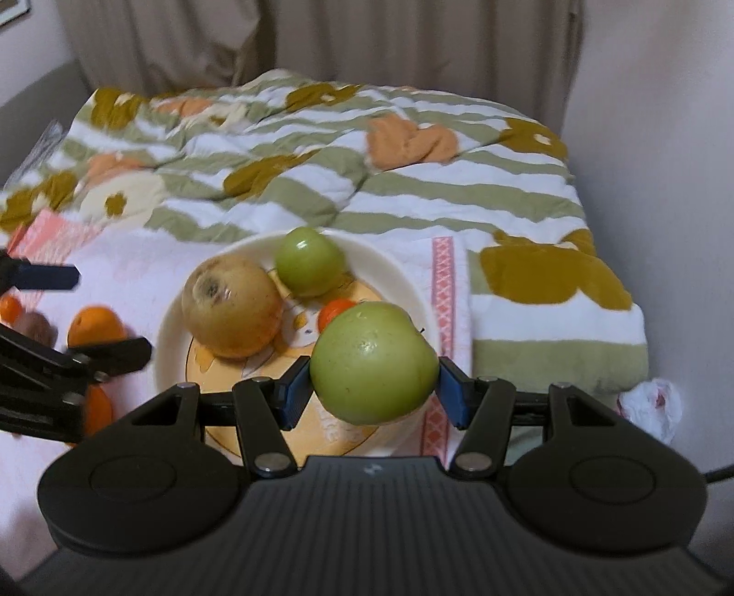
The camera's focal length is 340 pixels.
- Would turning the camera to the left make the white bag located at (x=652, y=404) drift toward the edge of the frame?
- yes
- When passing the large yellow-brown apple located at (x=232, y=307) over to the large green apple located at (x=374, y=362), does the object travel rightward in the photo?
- yes
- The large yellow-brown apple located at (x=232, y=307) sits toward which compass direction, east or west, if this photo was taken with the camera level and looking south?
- east
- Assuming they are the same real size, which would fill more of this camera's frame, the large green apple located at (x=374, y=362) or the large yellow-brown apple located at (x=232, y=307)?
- the large green apple
